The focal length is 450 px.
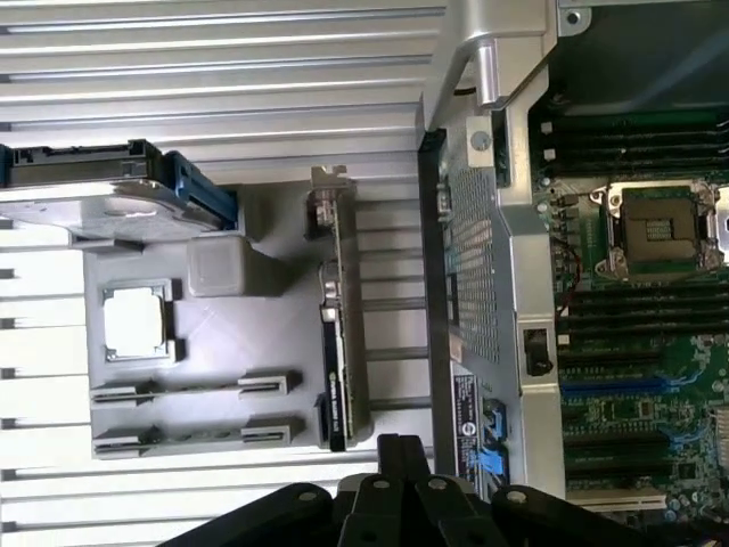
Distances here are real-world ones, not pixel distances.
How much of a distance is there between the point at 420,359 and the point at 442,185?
0.450 ft

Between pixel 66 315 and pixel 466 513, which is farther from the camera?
pixel 66 315

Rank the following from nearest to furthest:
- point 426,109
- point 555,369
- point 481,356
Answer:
point 555,369
point 481,356
point 426,109

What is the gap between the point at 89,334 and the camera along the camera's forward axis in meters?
0.351

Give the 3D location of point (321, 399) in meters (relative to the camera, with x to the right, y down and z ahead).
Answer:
(-0.031, 0.089, 0.331)

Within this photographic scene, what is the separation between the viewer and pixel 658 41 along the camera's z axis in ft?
0.780

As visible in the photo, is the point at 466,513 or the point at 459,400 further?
the point at 459,400

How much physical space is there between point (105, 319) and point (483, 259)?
0.281 m

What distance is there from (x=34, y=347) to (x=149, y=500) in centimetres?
15.5

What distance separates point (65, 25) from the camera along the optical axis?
0.374m

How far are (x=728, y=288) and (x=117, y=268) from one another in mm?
474

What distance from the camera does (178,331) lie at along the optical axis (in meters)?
0.350

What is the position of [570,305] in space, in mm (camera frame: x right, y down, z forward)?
(156, 20, 337)

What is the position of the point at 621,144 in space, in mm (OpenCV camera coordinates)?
(199, -104, 343)

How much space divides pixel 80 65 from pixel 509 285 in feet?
1.291

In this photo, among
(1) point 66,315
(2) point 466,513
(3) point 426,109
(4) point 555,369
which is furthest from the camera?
(1) point 66,315

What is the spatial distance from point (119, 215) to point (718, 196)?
416 millimetres

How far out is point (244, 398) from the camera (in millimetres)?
330

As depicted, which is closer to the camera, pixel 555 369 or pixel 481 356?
pixel 555 369

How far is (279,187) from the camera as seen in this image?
36.1 cm

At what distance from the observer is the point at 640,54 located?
0.838ft

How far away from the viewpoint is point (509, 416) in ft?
0.661

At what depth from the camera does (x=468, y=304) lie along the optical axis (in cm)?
27.6
